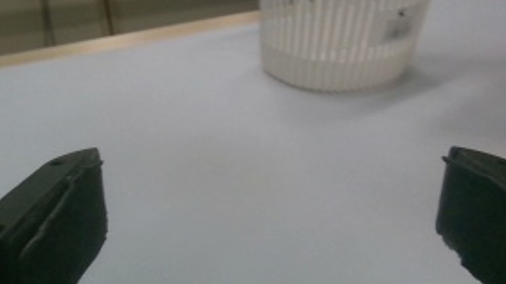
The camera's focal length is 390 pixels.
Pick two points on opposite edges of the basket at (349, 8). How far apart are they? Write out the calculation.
Actual size ~ 13.3 cm
Endpoints: (262, 8), (425, 8)
Size in pixels = 425 - 262 = 163 px
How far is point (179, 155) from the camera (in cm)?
26.8
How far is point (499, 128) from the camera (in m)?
0.293
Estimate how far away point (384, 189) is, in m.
0.240
